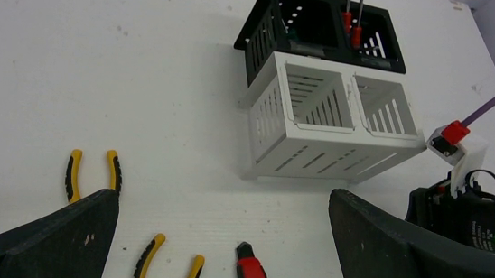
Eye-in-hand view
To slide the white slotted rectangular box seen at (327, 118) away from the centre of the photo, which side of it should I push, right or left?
left
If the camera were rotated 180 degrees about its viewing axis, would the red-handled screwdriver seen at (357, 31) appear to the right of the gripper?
no
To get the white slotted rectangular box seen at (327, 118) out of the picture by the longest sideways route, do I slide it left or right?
left
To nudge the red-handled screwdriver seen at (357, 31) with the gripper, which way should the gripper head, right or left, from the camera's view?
right
